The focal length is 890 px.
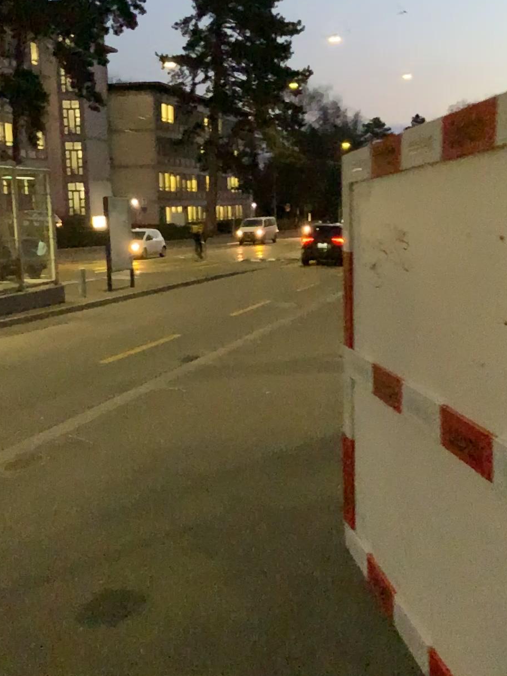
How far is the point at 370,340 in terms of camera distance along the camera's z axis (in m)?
4.07

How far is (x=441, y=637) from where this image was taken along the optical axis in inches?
129

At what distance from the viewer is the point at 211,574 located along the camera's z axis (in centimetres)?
448

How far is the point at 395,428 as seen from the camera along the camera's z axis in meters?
3.82

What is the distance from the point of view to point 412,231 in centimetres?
350

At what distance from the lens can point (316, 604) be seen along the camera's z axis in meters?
4.13

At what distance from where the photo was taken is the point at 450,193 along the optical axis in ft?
9.97

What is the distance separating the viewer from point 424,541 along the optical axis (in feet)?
11.4

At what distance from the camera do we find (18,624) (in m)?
3.97
